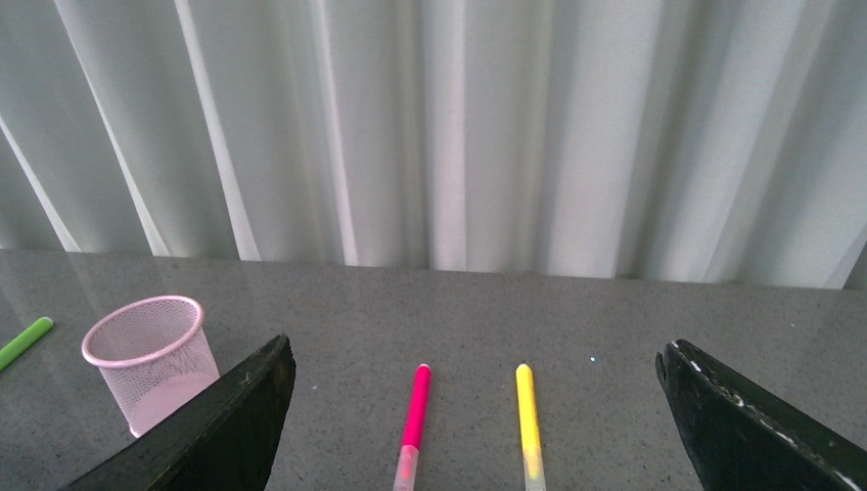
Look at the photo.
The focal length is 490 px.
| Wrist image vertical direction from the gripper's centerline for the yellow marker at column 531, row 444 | down |
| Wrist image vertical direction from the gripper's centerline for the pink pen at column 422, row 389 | down |
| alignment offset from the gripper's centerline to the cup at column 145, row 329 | left by 25 cm, down by 19 cm |
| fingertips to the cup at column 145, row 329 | 40 cm |
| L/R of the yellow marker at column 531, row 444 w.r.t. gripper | right |
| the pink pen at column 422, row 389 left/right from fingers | left by 2 cm |
